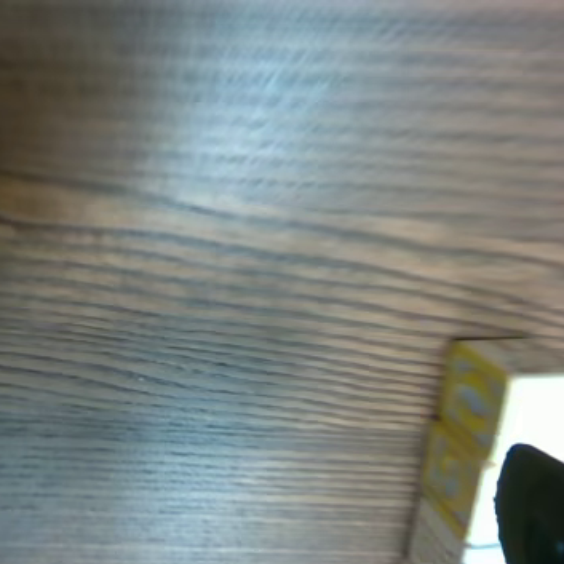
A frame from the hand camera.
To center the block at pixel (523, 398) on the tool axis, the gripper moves 8.8 cm right and 2.1 cm down.
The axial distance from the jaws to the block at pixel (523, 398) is 4.8 cm.
